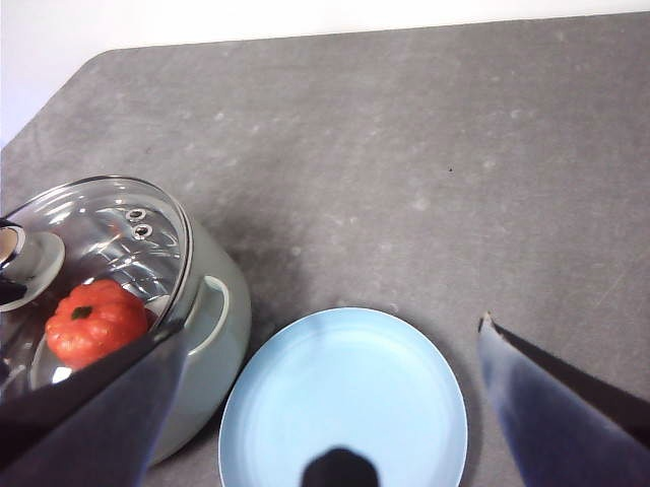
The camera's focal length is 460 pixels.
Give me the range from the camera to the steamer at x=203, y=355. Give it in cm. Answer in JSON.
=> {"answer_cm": 32.2}
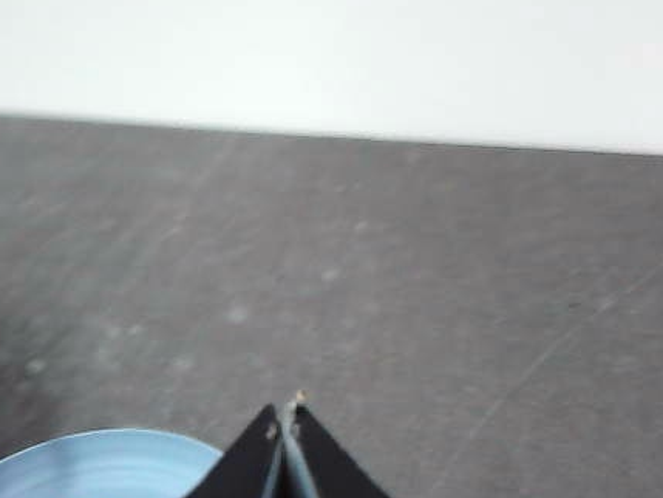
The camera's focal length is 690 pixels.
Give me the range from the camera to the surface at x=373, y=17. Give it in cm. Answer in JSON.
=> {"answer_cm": 72.5}
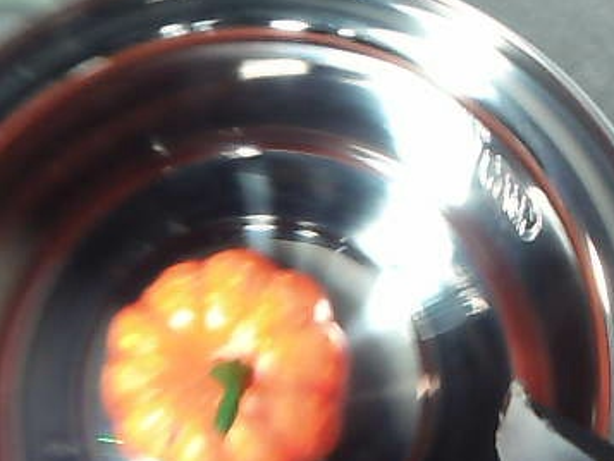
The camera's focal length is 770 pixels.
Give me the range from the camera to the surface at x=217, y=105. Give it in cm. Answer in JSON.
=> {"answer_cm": 26.3}
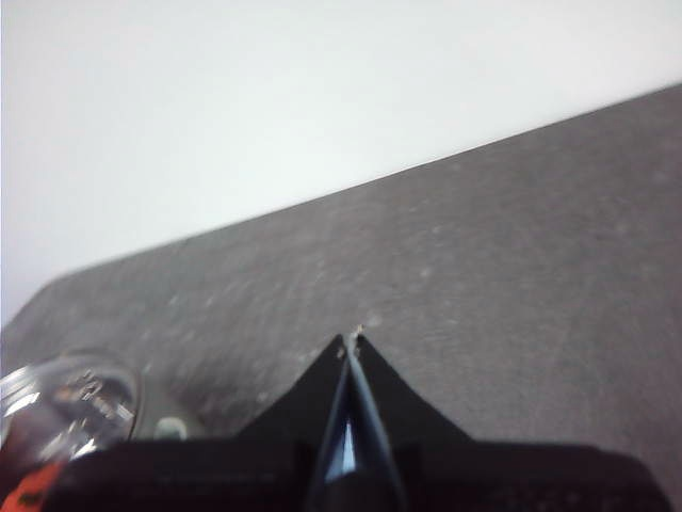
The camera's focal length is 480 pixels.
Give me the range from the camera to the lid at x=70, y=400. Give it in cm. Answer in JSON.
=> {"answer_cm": 44.2}
